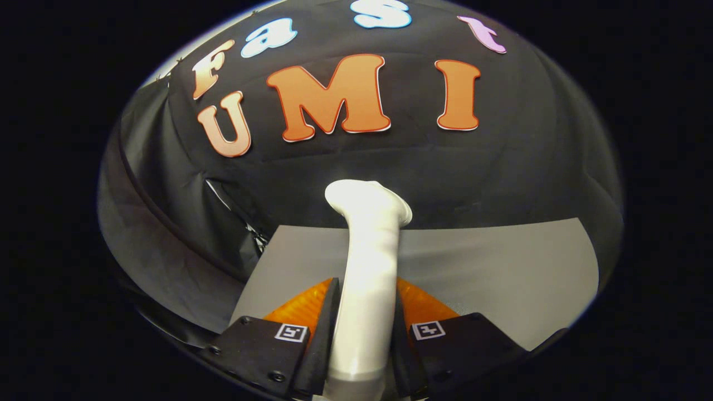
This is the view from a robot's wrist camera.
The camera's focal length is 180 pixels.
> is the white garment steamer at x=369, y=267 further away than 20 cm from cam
Nope.
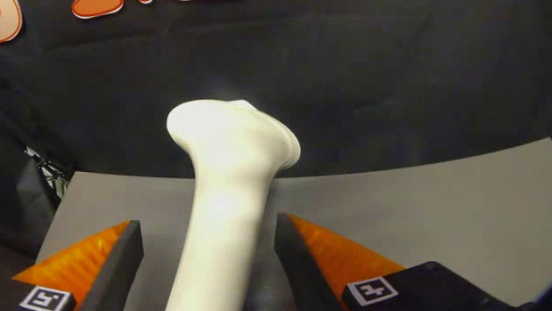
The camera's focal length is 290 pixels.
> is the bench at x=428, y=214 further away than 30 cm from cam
Nope.
